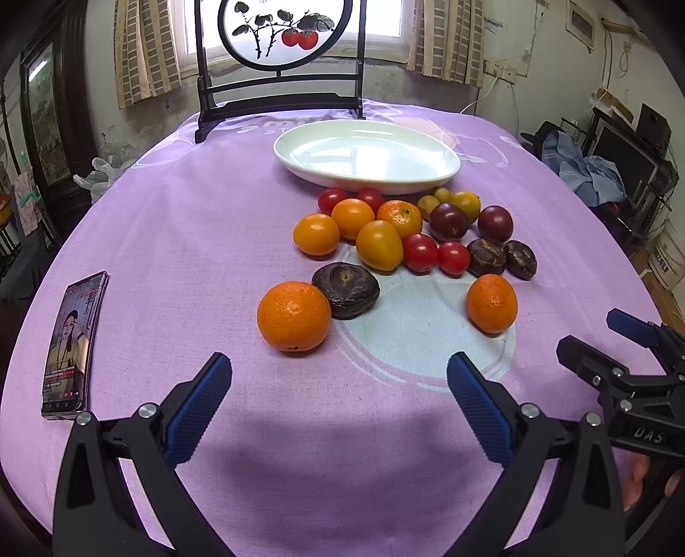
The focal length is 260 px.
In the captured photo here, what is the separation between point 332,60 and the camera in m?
0.818

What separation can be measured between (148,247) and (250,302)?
15.1 centimetres

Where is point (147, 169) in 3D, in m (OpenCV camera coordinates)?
(-0.334, -0.197, 0.339)

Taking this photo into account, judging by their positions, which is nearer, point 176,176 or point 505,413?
point 505,413

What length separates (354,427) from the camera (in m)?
0.135

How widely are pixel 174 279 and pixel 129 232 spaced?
0.426 feet

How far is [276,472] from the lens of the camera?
4.53 inches

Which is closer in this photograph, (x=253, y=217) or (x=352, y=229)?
(x=352, y=229)

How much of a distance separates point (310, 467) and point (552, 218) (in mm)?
425

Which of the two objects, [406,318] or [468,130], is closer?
[406,318]

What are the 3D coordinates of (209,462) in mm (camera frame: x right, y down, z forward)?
(-76, 106, 114)

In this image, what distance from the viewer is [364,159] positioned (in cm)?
34.3

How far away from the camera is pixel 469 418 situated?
3.24 inches

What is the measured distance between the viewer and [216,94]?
87.0 centimetres

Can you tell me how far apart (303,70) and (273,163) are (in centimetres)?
89.4

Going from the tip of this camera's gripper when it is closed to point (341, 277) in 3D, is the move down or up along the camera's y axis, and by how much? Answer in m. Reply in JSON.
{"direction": "up", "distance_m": 0.038}

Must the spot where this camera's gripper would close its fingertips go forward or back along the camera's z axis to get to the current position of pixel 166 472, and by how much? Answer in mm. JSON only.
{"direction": "back", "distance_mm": 90}

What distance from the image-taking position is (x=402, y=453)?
0.406 ft

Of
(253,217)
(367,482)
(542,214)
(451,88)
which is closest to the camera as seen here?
(367,482)

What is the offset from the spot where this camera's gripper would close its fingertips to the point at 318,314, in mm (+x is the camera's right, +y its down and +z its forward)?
(-11, -16, 18)

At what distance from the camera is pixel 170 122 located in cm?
90.7

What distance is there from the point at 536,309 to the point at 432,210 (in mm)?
138

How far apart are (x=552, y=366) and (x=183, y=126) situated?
0.826 metres

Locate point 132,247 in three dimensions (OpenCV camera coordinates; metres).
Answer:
(-0.230, -0.039, 0.227)

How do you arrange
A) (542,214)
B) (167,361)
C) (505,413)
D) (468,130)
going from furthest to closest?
(468,130), (542,214), (167,361), (505,413)

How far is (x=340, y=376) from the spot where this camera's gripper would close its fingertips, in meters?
0.034

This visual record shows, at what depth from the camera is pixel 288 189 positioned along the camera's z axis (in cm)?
29.2
